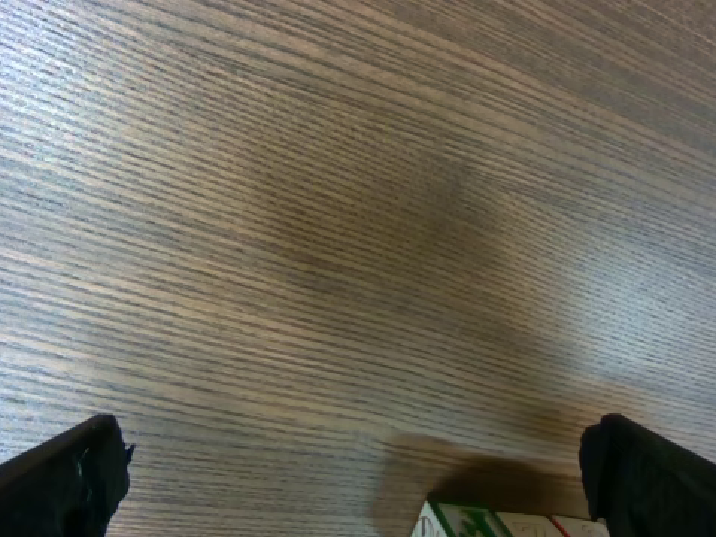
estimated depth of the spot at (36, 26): 11 centimetres.
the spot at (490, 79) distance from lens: 15 centimetres.
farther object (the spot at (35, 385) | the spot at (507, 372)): The spot at (507, 372).
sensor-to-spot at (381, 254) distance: 15 centimetres.
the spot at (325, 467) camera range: 16 centimetres.
